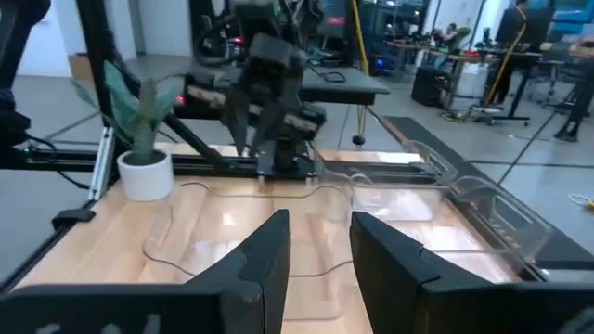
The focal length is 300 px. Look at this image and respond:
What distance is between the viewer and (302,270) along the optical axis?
45.3cm

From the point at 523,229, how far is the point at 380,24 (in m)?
5.442

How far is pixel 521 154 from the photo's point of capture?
119.99 inches

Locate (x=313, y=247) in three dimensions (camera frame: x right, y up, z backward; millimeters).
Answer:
(30, -130, -499)

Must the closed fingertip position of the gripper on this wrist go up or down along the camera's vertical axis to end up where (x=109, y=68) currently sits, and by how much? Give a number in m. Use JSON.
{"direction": "up", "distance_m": 0.206}

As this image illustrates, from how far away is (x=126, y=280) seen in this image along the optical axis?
411mm

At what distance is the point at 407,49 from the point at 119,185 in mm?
5380

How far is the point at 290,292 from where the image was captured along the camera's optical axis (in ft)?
1.360

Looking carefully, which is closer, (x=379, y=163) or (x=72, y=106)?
(x=379, y=163)

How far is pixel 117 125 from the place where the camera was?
21.85 inches

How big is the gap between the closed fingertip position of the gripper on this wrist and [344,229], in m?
0.455

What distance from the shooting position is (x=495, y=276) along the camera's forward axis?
462 millimetres

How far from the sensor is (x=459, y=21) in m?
4.711

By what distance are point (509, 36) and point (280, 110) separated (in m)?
4.460

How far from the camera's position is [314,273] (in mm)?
449

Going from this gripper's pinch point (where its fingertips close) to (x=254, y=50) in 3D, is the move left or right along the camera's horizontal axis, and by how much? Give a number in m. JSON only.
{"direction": "left", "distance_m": 0.058}

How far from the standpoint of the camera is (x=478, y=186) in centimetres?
59.9

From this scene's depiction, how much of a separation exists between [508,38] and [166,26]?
489.1 centimetres

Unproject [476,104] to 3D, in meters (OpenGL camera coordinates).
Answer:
(2.420, 0.861, -3.983)

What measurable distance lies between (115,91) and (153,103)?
0.083 meters

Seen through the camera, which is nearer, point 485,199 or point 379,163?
point 485,199

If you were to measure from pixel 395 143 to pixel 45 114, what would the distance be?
369.9cm

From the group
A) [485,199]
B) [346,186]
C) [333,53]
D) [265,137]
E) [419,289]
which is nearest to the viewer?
[419,289]

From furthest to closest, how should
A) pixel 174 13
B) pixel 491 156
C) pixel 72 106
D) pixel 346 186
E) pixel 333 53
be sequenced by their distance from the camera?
pixel 174 13 > pixel 72 106 > pixel 491 156 > pixel 333 53 > pixel 346 186

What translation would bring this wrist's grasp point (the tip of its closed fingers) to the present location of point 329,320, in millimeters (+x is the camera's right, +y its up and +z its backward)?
(32, -173, -270)

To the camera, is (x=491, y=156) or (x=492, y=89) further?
(x=492, y=89)

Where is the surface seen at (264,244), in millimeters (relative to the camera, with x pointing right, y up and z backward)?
(-8, -19, -76)
